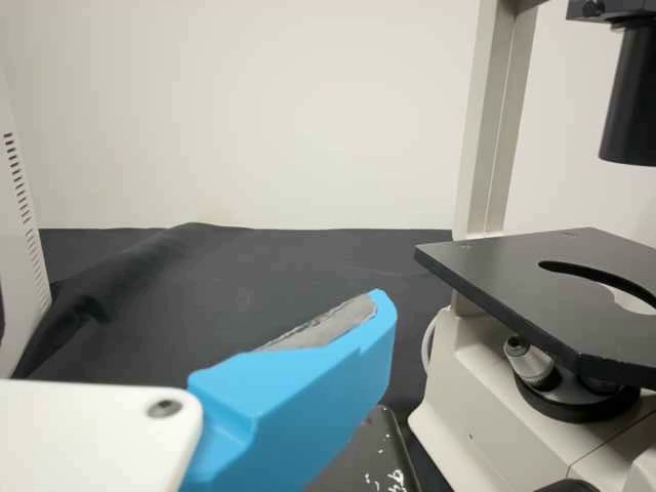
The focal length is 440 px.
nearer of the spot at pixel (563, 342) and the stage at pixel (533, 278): the spot at pixel (563, 342)
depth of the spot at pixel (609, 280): 0.31 m
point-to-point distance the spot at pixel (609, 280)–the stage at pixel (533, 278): 0.06 m
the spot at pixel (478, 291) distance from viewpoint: 0.29 m
